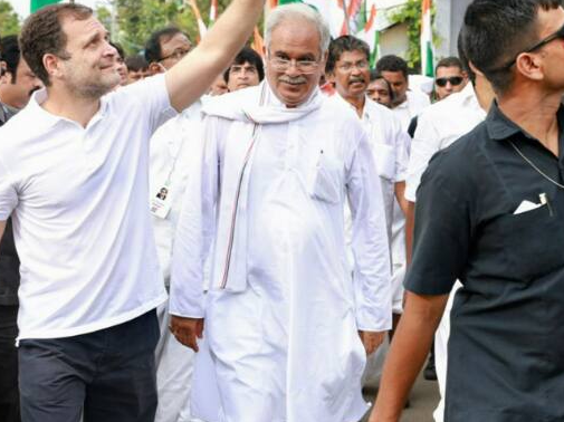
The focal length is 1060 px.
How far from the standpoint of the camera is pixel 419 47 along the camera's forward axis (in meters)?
24.1

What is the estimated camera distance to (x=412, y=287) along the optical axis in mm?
2855

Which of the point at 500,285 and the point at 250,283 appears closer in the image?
the point at 500,285

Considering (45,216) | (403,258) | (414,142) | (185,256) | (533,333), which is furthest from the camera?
(403,258)

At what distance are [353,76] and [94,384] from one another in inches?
145

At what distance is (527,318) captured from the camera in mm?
2721

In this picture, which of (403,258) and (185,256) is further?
(403,258)

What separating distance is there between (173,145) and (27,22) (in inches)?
78.2

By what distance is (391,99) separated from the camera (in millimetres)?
9197

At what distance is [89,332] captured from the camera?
3732 mm

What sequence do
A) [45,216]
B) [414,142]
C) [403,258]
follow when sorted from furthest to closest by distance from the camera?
[403,258], [414,142], [45,216]

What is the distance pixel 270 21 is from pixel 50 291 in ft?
4.90

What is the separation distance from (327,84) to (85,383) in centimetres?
390

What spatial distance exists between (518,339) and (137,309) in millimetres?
1586

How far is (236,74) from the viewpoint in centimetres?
685

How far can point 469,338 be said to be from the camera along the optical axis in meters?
2.83

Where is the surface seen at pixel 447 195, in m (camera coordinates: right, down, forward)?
(0.43, -0.04, 2.76)

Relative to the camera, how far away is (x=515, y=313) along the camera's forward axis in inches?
108

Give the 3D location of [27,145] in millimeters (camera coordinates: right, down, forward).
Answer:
(-910, -233, 3763)

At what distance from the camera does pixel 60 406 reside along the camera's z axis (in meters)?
3.70

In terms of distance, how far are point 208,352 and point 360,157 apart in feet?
3.45

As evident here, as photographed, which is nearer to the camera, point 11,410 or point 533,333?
point 533,333

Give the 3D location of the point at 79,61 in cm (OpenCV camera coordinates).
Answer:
(-75, -55, 388)
